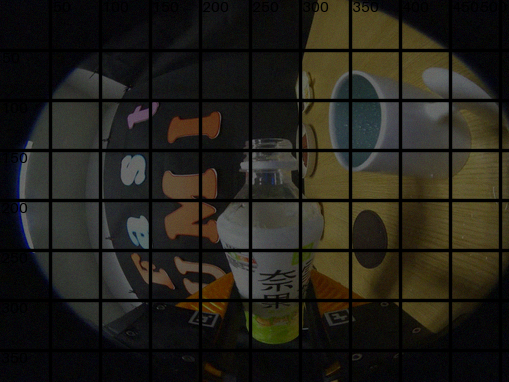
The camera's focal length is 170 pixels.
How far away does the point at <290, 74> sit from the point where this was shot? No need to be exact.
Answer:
approximately 69 cm
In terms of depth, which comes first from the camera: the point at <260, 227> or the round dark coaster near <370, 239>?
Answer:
the point at <260, 227>
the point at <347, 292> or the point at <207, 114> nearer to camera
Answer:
the point at <347, 292>
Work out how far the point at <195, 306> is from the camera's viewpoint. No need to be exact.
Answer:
approximately 8 cm
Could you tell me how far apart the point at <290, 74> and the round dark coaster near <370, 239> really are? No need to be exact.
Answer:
approximately 92 cm
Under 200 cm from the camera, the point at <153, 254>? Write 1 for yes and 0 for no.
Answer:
1
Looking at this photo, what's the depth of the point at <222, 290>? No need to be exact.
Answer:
approximately 10 cm
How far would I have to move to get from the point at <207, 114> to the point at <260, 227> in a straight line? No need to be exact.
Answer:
approximately 84 cm
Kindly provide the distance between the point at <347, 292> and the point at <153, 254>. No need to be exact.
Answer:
approximately 103 cm
